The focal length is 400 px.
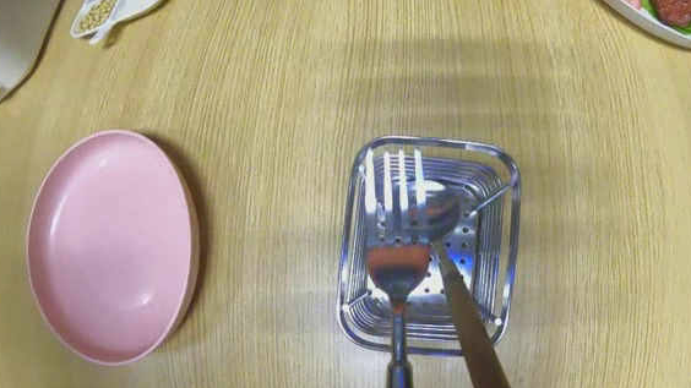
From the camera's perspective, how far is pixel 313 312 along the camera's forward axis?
0.262m

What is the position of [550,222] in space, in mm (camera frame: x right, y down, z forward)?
(135, 19, 241)

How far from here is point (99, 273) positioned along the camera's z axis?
0.973 ft

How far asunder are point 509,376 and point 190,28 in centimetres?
43.6

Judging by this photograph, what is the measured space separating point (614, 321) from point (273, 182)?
26.7 cm

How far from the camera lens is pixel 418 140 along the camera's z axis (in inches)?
10.63

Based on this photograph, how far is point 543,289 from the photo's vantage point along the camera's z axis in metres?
0.233

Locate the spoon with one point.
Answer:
(467,311)

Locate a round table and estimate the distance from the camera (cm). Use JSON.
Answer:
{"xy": [295, 78], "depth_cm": 30.4}

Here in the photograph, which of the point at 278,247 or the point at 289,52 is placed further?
the point at 289,52

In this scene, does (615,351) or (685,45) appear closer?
(615,351)

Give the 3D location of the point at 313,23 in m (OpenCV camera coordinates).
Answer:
(-0.032, -0.167, 0.315)

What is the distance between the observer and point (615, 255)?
22.6 cm

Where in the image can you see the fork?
(396, 256)

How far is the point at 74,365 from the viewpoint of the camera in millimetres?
298

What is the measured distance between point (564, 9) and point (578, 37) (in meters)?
0.038

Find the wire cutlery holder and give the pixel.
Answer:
(501, 206)

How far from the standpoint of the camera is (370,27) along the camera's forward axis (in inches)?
11.91

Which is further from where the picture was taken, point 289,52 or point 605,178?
point 289,52

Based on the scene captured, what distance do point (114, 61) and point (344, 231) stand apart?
33.0cm

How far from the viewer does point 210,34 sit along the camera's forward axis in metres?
0.336
